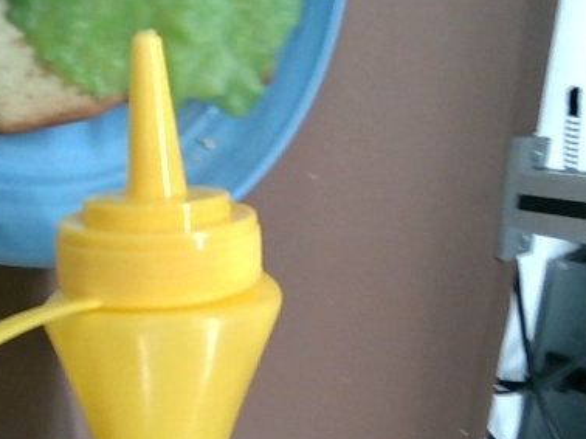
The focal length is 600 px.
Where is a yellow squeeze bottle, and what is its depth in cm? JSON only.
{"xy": [160, 360], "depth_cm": 9.7}
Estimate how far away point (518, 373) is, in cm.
47.8
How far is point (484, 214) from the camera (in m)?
0.380
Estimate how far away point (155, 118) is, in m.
0.105
